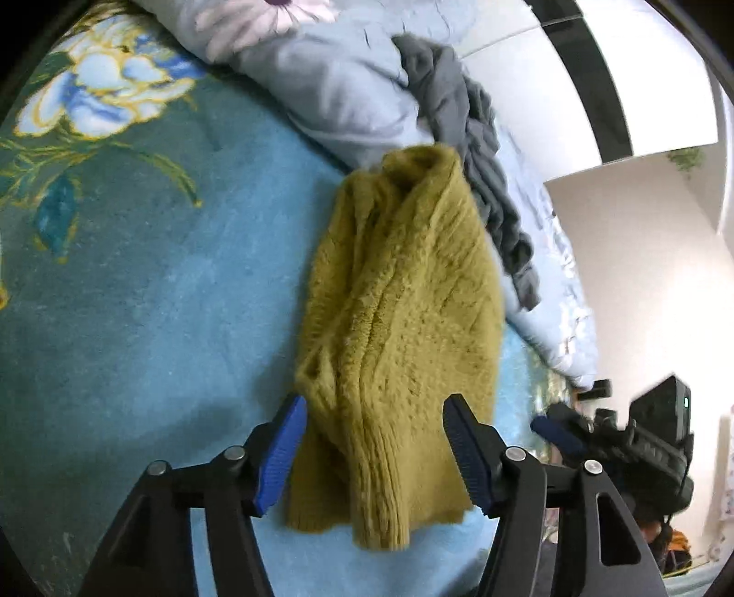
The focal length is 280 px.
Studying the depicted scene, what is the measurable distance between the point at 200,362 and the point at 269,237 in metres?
0.110

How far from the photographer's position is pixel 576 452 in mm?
213

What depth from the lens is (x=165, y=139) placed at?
0.147 metres

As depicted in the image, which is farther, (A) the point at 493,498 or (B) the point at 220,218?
(B) the point at 220,218

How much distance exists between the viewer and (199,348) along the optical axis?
0.515 feet

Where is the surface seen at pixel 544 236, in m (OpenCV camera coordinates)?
(0.655, -0.314, 0.888)

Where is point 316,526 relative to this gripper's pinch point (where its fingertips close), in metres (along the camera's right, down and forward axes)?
(-0.038, 0.113, 0.030)

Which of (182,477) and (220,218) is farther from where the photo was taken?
(220,218)

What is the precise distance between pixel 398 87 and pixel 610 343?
2516 mm

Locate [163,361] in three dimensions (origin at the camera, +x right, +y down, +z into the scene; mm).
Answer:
(-126, 25, 138)

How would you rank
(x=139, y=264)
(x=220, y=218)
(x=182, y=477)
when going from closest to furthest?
(x=182, y=477) → (x=139, y=264) → (x=220, y=218)

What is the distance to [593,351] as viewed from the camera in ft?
3.293

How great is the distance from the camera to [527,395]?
0.557 m

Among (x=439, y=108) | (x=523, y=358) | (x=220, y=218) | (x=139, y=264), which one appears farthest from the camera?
(x=523, y=358)

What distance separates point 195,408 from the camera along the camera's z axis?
147mm

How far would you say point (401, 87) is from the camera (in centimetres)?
28.8

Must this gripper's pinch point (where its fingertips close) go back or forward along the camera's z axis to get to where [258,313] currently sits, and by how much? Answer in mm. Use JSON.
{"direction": "forward", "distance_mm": 59}

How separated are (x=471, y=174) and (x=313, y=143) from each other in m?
0.212

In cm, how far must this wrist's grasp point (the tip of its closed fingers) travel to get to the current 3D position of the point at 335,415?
3.3

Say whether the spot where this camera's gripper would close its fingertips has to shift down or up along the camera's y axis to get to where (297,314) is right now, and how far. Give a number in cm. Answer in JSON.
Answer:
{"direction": "up", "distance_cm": 3.9}

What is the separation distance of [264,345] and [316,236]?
0.108 m

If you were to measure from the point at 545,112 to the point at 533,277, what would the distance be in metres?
1.406

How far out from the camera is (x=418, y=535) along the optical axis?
243mm

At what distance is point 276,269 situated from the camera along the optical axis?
0.207m

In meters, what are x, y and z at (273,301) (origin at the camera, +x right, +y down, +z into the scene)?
(-0.071, -0.013, 0.199)

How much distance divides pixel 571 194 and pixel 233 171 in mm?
3595

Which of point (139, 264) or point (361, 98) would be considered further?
point (361, 98)
